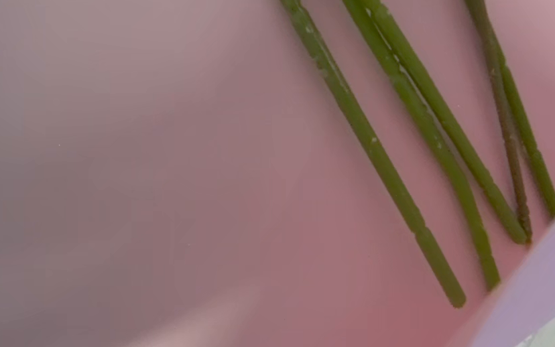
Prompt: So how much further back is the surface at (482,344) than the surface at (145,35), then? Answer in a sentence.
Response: Seen from the camera, the surface at (482,344) lies further off than the surface at (145,35) by about 4.2 cm.

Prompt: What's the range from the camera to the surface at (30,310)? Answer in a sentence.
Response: From where the picture was taken, the surface at (30,310) is about 13.1 cm away.

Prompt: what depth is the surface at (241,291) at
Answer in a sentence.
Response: Relative to the camera, the surface at (241,291) sits at a depth of 14.3 cm.

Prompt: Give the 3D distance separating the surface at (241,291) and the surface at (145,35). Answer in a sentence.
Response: The segment joining the surface at (241,291) and the surface at (145,35) has a length of 7.2 cm.

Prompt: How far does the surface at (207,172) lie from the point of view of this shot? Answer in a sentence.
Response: The distance from the camera to the surface at (207,172) is 13.5 cm.

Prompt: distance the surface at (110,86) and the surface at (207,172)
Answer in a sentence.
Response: The real-world distance between the surface at (110,86) and the surface at (207,172) is approximately 3.2 cm.

